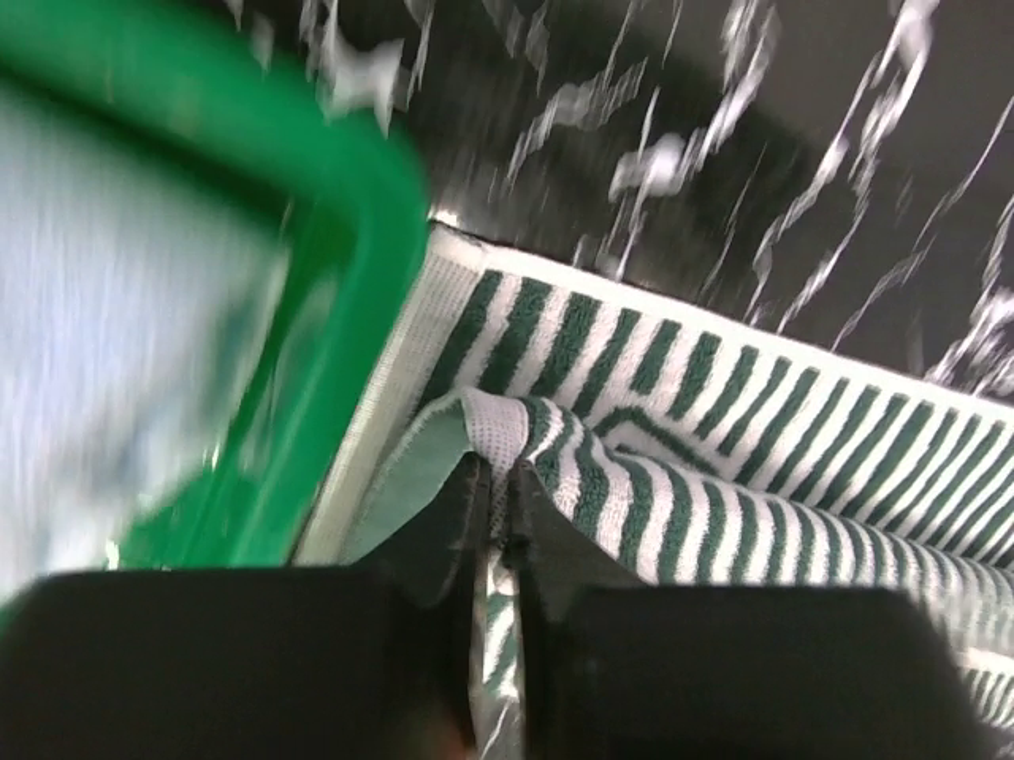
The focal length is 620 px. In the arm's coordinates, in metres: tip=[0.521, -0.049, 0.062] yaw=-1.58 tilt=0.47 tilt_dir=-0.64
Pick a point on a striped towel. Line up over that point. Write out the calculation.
Striped towel: pixel (723, 452)
Where the gripper would land: (461, 382)
Gap right in the picture ≈ 0.097 m
Gap up in the picture ≈ -0.041 m
Picture right, in the arm's axes = (cos(yaw), sin(yaw)) = (cos(-1.58), sin(-1.58)) = (-0.009, -1.000)
Picture up, in the arm's axes = (-sin(yaw), cos(yaw)) = (1.000, -0.009)
Move = gap right * picture right + gap up * picture up = 0.097 * (-0.009, -1.000) + (-0.041) * (1.000, -0.009) = (-0.042, -0.097) m
Target = tip + move = (0.521, -0.049) + (-0.042, -0.097) = (0.479, -0.146) m
Distance to move = sqrt((-0.042)^2 + (-0.097)^2) = 0.106 m
Lined up before moving (within 0.02 m)? 0.106 >= 0.02, so no
